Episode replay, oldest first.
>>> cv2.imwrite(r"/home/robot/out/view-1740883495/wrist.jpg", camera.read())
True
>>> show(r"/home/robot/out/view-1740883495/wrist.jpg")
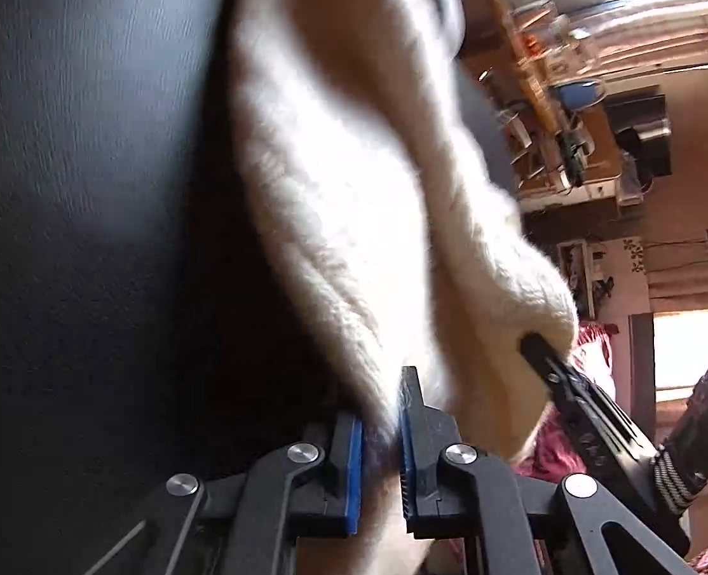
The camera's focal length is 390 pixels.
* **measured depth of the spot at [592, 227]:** 2.278 m.
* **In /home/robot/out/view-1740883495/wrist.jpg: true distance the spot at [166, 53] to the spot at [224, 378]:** 0.148 m.
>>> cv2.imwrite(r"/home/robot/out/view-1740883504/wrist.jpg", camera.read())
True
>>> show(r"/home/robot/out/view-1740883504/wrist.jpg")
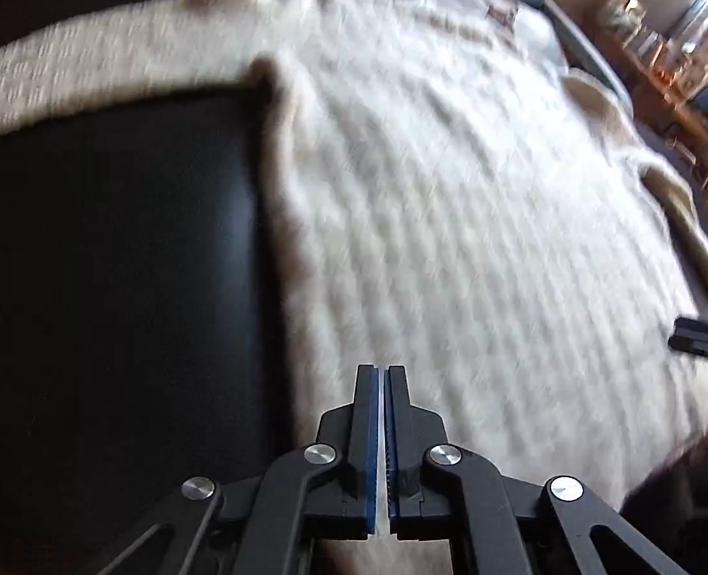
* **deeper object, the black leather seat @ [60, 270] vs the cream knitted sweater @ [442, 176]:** The cream knitted sweater.
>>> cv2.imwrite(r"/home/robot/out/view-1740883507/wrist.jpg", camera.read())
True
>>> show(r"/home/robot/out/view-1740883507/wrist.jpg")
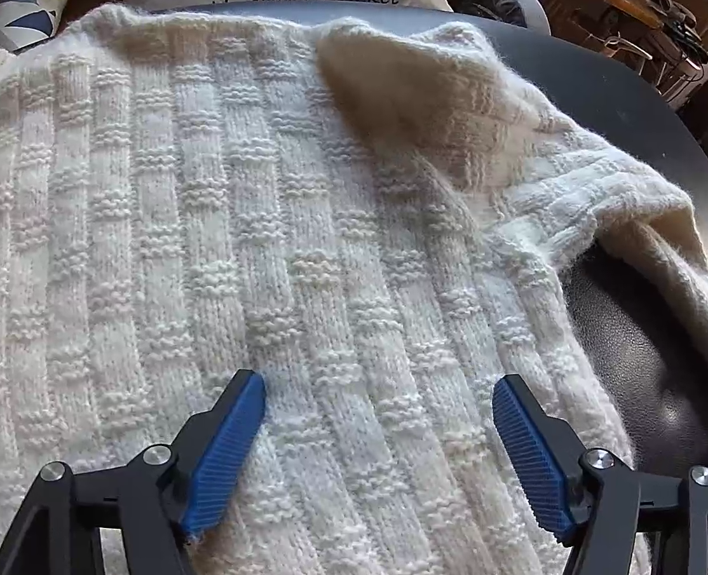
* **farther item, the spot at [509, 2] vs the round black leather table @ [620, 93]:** The spot at [509, 2].
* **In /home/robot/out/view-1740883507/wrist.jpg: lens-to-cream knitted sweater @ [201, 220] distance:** 0.136 m.
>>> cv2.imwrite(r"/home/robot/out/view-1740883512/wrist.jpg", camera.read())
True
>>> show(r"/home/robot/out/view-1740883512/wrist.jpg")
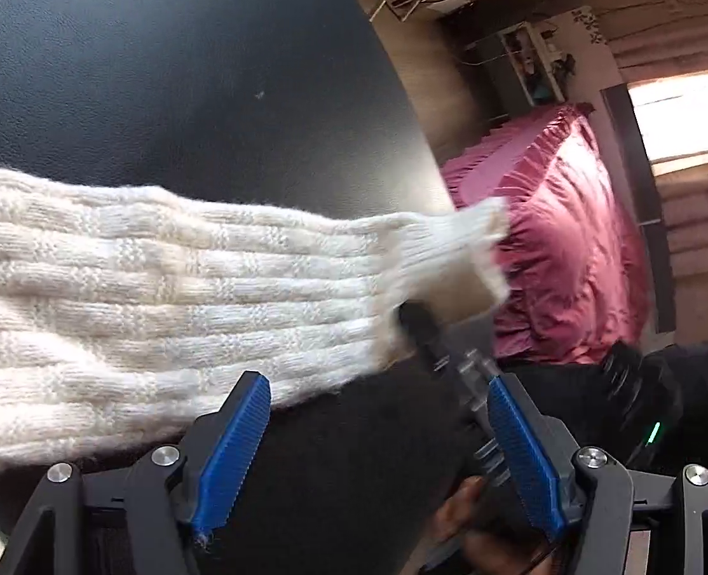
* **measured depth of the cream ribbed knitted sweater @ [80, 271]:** 0.151 m.
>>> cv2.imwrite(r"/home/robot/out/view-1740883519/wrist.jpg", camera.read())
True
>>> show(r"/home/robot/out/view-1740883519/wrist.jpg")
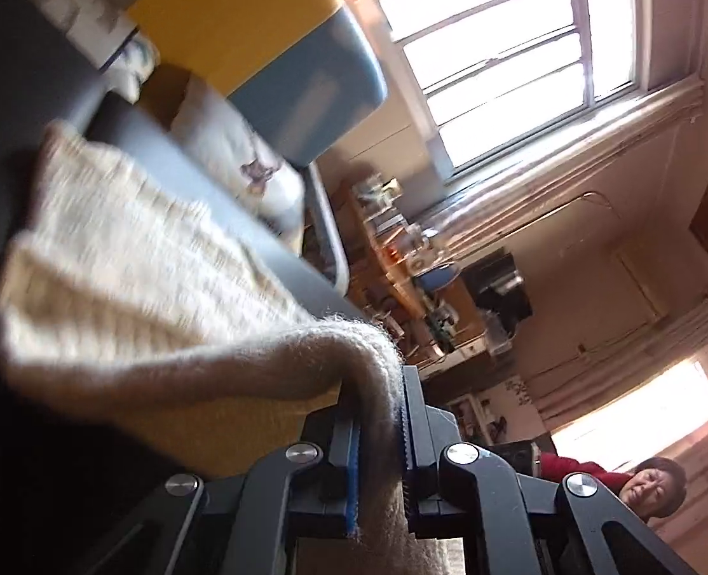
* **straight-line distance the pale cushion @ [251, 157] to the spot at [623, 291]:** 3.167 m.
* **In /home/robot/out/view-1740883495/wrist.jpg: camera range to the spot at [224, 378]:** 0.157 m.
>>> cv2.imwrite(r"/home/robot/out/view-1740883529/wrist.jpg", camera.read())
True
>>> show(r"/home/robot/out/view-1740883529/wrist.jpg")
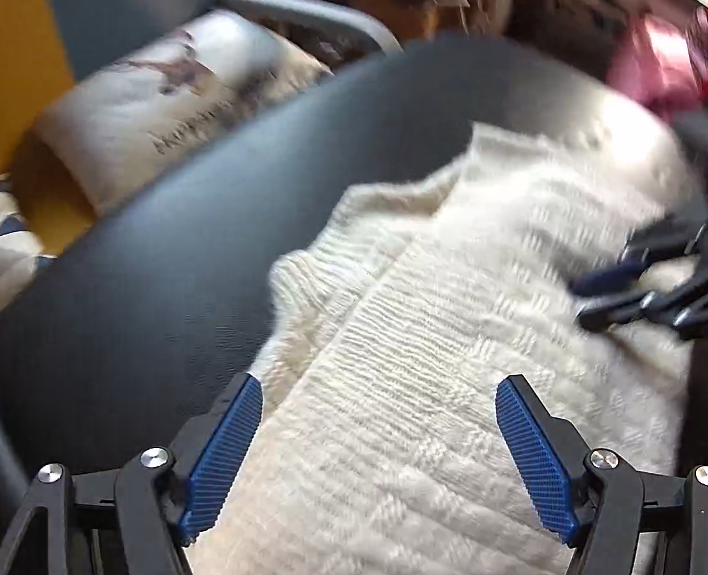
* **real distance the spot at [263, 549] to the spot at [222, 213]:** 0.238 m.
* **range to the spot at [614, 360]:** 0.210 m.
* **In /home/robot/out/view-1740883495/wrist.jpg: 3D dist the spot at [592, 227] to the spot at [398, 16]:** 2.654 m.
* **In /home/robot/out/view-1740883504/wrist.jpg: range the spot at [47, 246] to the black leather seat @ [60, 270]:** 0.019 m.
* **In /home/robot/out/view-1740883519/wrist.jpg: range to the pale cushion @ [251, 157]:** 0.916 m.
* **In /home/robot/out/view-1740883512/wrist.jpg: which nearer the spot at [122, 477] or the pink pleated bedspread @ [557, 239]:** The spot at [122, 477].
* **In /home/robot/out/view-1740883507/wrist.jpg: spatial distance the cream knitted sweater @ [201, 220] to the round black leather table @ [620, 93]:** 0.443 m.
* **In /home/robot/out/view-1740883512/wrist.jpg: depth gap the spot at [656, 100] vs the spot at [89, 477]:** 1.564 m.
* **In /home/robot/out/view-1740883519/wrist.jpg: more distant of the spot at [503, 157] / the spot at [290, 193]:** The spot at [503, 157].
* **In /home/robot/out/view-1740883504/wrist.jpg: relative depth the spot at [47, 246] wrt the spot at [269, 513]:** 0.101 m.
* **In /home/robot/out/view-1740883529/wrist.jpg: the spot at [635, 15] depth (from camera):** 1.564 m.
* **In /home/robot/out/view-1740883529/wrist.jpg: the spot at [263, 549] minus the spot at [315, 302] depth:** -0.084 m.
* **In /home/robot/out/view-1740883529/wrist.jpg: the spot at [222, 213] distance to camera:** 0.293 m.
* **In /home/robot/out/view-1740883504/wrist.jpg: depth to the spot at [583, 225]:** 0.293 m.
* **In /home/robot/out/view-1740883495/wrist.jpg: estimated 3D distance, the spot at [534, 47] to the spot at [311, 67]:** 1.186 m.
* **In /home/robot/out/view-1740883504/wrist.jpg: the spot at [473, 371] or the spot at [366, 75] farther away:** The spot at [366, 75].
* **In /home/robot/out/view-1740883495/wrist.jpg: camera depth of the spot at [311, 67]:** 0.173 m.
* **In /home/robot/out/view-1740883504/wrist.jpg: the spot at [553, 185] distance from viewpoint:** 0.300 m.
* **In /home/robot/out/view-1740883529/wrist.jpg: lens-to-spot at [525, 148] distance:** 0.316 m.
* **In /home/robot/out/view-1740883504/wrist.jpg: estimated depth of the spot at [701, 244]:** 0.400 m.
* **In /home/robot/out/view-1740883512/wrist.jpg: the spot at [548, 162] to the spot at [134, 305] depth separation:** 0.819 m.
